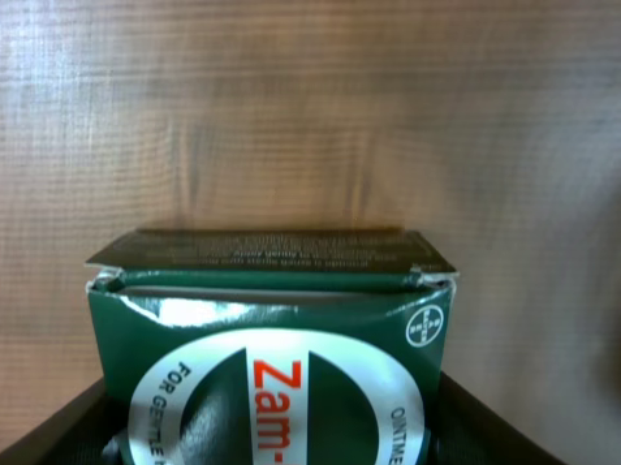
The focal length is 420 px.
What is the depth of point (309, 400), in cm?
7.3
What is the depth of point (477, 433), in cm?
6.4
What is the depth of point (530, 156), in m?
0.089
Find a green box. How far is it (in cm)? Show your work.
Pixel: (270, 330)
Endpoints: (99, 349), (441, 349)
Size in pixels = 441 - 99 = 342 px
Physical size ≈ 5.8 cm
Distance from the camera = focal length · physical size / size in pixels = 420 · 5.8 / 342 = 7.1 cm
